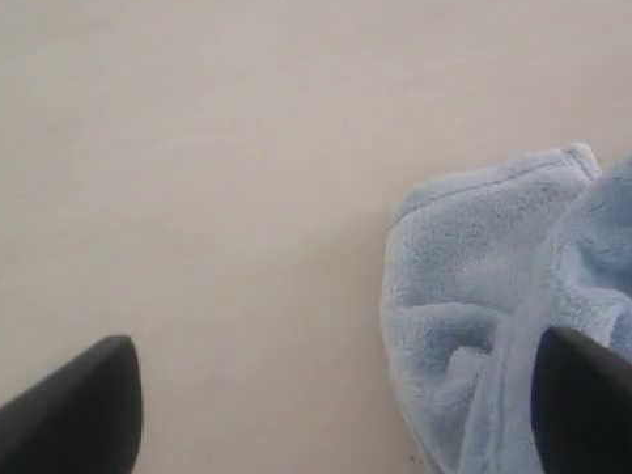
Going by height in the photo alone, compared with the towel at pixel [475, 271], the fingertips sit lower.
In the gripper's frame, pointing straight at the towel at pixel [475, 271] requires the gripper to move down.
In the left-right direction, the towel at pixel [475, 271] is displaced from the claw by 7 centimeters to the right.
